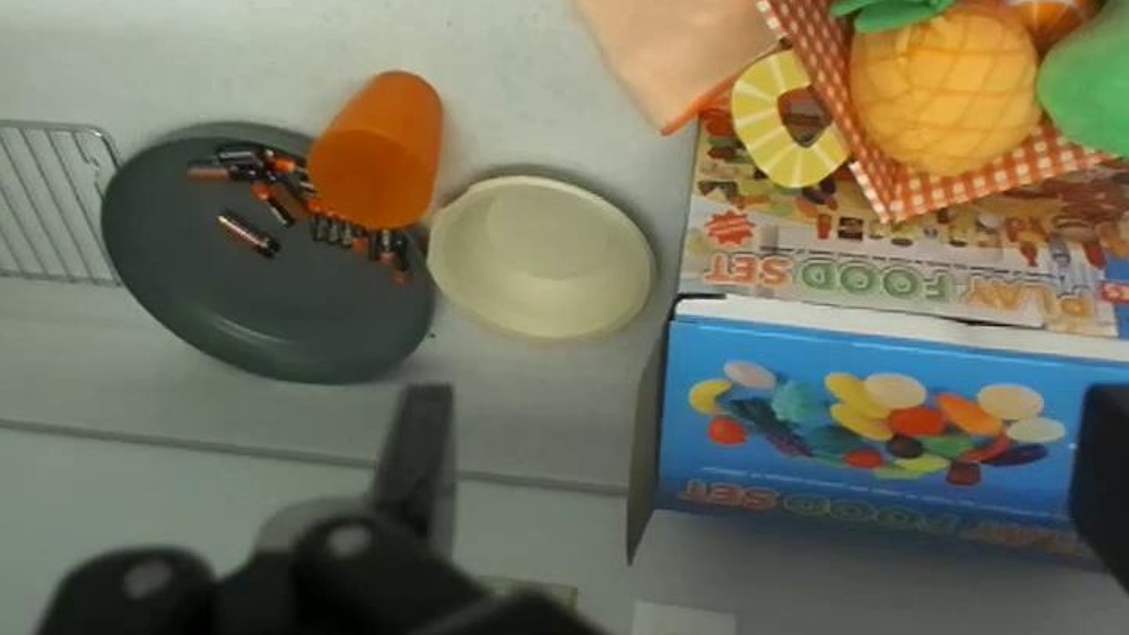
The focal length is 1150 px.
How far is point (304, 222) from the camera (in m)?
0.836
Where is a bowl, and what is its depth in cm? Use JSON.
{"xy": [544, 254], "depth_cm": 82.6}
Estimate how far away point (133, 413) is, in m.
0.940
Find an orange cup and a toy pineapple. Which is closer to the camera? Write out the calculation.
Orange cup: pixel (378, 150), depth ≈ 68.7 cm
Toy pineapple: pixel (945, 90), depth ≈ 54.6 cm
Depths: 54.6 < 68.7
Answer: toy pineapple
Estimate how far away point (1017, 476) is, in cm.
63.8
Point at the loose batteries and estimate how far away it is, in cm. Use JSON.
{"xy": [248, 232], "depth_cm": 85.0}
